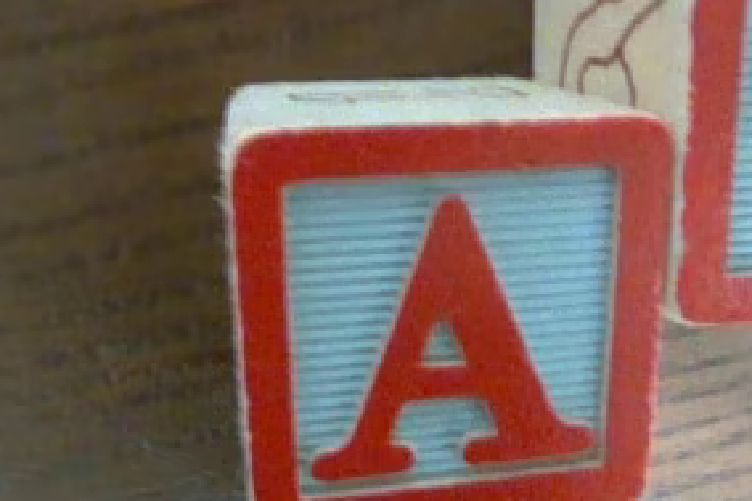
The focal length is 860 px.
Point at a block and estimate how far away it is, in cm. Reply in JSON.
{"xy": [448, 205], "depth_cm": 5.6}
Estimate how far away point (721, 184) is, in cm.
6.0
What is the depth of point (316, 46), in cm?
8.1
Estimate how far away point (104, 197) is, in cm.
8.2
